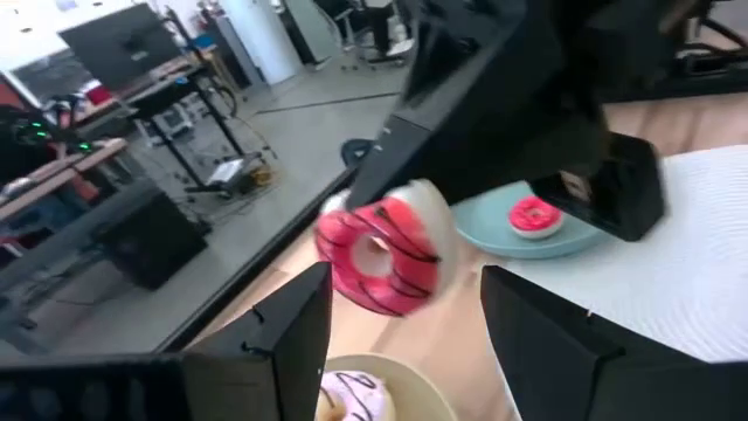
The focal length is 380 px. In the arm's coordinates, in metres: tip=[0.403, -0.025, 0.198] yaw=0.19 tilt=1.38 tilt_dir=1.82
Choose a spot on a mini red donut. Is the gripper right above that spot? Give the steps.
Mini red donut: pixel (380, 250)
Going straight down, the gripper lands at: (412, 281)
Error right in the image ≈ -0.009 m
Error up in the image ≈ 0.015 m
Image right, in the arm's axes = (cos(yaw), sin(yaw)) = (cos(0.19), sin(0.19)) = (0.982, 0.189)
Image up, in the arm's axes = (-sin(yaw), cos(yaw)) = (-0.189, 0.982)
Move = error right × image right + error up × image up = -0.009 × (0.982, 0.189) + 0.015 × (-0.189, 0.982) = (-0.012, 0.013) m
Goal = tip + move = (0.403, -0.025) + (-0.012, 0.013) = (0.391, -0.012) m
Length of the move = √((-0.012)² + 0.013²) = 0.018 m
Lined up (within 0.02 m)? 0.018 < 0.02, so yes
